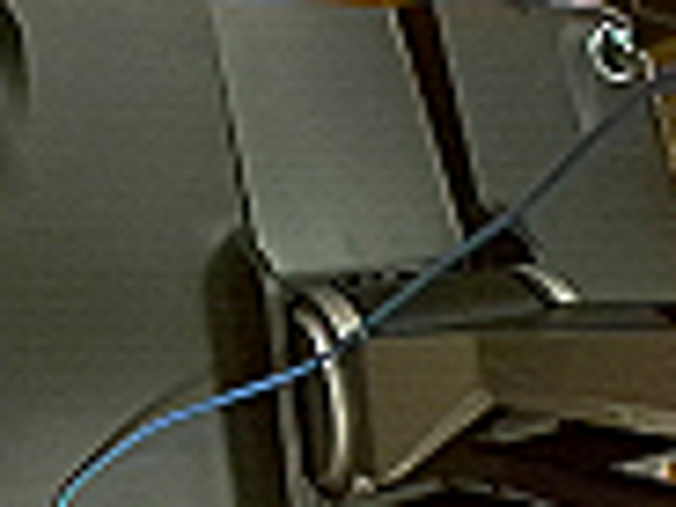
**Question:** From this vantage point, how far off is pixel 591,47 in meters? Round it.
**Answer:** About 0.59 m.

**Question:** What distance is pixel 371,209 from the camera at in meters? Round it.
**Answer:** About 0.51 m.

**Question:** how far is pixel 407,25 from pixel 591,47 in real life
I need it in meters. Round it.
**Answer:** About 0.17 m.

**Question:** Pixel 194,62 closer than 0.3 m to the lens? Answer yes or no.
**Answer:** No.

